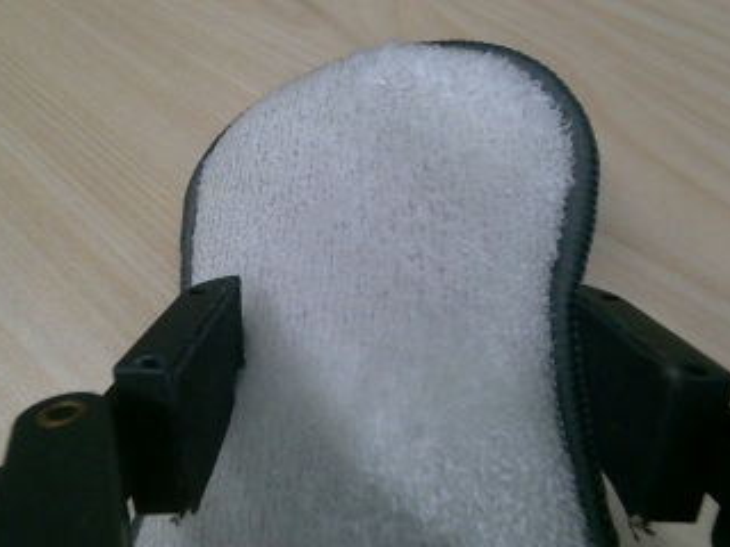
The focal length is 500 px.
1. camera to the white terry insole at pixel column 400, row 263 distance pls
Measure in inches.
3.7 inches
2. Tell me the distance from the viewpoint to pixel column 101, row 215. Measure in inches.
5.3 inches
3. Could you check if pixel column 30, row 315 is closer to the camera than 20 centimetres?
Yep
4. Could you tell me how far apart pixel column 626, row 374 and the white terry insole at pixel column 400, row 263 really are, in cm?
4.2 centimetres
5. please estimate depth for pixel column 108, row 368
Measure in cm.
12.0 centimetres
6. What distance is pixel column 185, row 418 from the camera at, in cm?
6.8 centimetres
